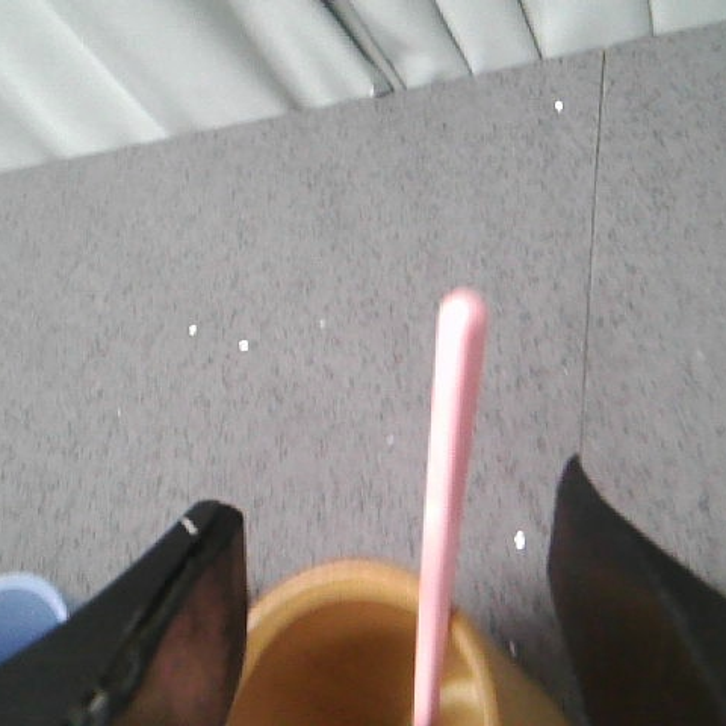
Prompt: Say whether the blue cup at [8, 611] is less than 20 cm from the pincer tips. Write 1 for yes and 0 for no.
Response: 0

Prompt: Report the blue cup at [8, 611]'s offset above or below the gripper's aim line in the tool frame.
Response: down: 12.9 cm

